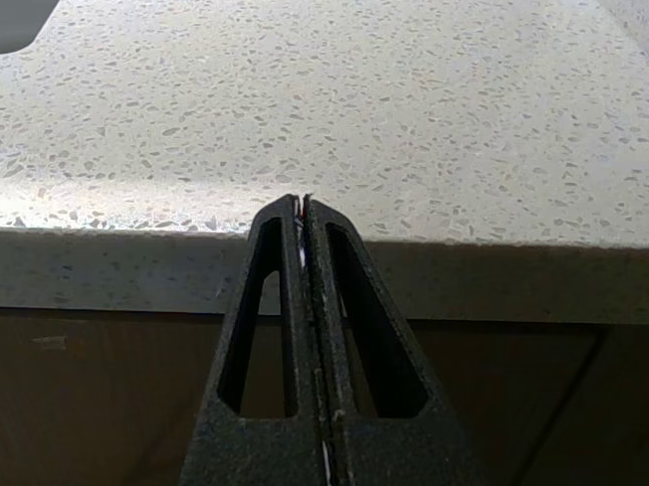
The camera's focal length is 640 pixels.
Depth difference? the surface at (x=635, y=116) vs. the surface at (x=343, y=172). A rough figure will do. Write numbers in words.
Four centimetres
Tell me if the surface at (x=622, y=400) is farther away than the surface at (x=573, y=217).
Yep
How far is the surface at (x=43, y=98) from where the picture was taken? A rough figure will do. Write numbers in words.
Twenty-three centimetres
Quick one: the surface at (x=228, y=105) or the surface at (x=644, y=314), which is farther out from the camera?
The surface at (x=228, y=105)
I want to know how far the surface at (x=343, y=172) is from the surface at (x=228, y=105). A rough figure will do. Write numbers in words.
Six centimetres
